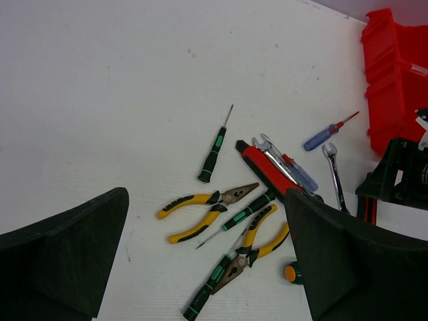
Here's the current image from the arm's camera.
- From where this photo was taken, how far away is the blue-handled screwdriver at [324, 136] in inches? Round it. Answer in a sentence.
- It's roughly 19 inches from the lens.
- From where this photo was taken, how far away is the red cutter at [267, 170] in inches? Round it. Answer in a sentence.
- It's roughly 16 inches from the lens.
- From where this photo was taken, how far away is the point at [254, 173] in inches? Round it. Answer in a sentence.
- It's roughly 17 inches from the lens.
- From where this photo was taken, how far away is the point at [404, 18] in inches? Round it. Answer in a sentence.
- It's roughly 24 inches from the lens.
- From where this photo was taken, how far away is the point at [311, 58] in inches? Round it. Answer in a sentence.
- It's roughly 21 inches from the lens.
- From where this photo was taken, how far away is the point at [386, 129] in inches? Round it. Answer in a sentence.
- It's roughly 19 inches from the lens.
